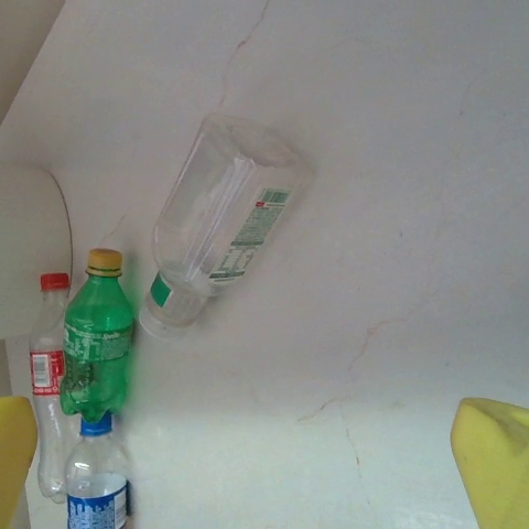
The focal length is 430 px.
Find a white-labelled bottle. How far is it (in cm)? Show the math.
Position in the image: (97, 465)
Endpoints: (66, 470), (128, 470)
Size in the image = 128 - 66 = 62 px
Actual size ≈ 6.0 cm
Depth = focal length · actual size / size in the image = 430 · 6.0 / 62 = 41.6 cm
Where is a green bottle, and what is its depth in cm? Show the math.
Position in the image: (99, 320)
Endpoints: (92, 422), (104, 249)
Size in the image = √((104 - 92)² + (422 - 249)²) = 173 px
Actual size ≈ 16.9 cm
Depth = focal length · actual size / size in the image = 430 · 16.9 / 173 = 42.0 cm
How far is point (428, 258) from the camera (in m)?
0.212
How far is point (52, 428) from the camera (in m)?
0.455
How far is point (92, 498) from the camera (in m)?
0.407
